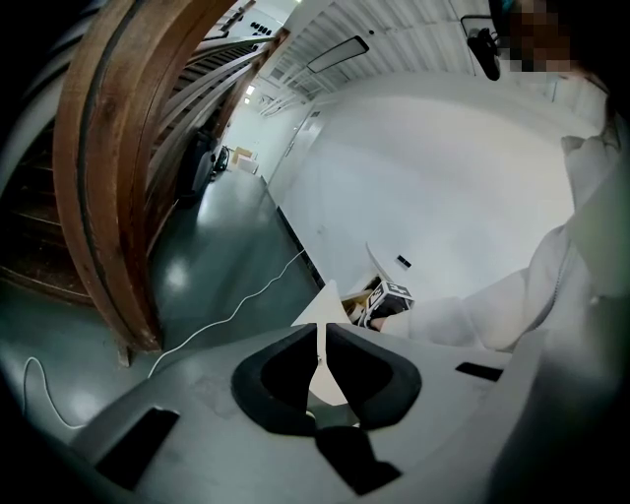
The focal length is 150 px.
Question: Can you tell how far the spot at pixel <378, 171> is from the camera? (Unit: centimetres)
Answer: 111.3 cm

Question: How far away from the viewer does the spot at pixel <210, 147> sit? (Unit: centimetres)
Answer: 101.5 cm

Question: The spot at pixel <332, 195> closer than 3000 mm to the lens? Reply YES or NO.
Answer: YES

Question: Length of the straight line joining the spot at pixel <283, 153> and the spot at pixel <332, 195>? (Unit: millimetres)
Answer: 2171 mm

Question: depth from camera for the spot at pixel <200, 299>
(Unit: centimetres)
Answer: 69.9 cm

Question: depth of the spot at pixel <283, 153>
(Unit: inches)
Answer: 108.8 in

